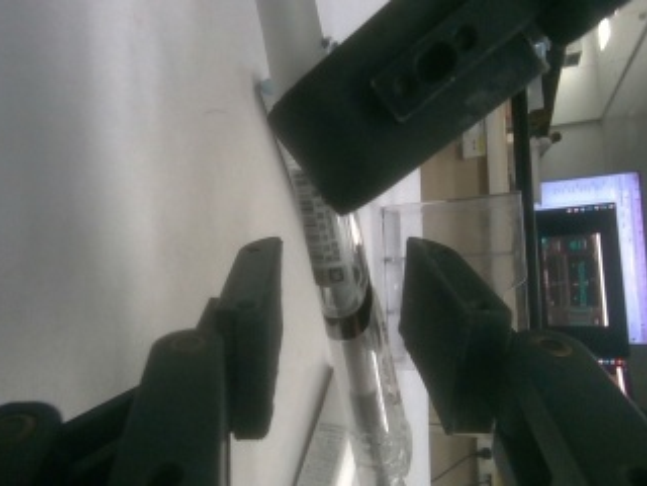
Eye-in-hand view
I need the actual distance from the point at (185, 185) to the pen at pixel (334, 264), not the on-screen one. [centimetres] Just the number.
7.3

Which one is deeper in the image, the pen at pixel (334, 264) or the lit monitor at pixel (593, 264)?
lit monitor

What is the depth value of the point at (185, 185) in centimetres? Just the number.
14.1

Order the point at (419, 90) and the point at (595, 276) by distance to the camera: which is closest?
point at (419, 90)

